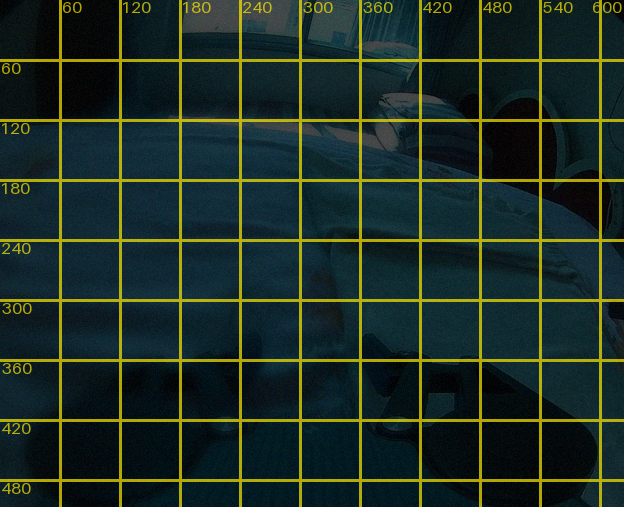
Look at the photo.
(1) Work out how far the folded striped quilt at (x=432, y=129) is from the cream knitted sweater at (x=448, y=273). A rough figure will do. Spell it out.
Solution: one hundred eighteen centimetres
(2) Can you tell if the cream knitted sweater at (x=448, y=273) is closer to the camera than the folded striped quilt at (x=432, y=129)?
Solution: yep
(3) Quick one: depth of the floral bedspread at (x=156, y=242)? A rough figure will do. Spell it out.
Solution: twenty centimetres
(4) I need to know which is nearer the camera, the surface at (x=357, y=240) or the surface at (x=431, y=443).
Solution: the surface at (x=431, y=443)
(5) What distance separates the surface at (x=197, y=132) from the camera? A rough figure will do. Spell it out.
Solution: thirty-six centimetres
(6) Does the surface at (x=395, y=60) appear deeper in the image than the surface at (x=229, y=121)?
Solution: yep
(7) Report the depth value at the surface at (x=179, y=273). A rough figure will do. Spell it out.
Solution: eighteen centimetres
